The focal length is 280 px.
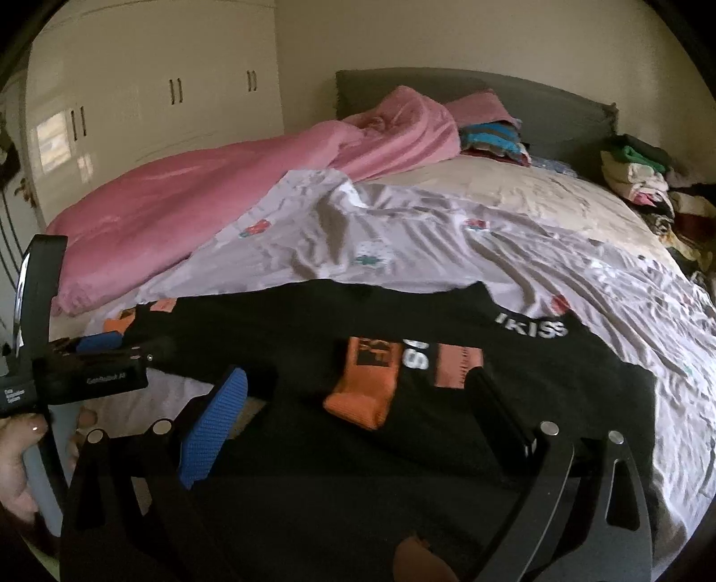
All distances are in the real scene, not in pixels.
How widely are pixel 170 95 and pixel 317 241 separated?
1970 mm

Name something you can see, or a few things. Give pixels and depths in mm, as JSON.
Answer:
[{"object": "grey headboard", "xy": [537, 103], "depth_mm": 1162}, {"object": "pink blanket", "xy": [179, 211], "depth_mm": 447}, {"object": "bed", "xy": [515, 197], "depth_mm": 706}]

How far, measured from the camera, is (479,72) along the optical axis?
1288 mm

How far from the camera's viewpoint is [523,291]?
0.321m

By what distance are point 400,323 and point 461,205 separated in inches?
16.62

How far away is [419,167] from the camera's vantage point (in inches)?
38.89

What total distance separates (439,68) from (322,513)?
2.276 metres

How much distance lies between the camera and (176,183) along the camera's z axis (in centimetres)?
53.1

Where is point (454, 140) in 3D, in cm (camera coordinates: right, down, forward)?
(49.0, -76.0, 114.6)

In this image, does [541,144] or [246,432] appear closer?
[246,432]

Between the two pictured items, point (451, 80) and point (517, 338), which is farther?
point (451, 80)

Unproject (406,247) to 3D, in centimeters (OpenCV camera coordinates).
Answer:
(7.8, -7.2, 41.4)

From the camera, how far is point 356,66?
5.494 feet

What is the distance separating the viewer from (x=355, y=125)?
1229 millimetres

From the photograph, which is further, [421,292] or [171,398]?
[421,292]

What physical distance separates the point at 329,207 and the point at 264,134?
2.298m

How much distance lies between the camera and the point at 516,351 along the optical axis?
232 mm

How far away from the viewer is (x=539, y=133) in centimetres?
125.0
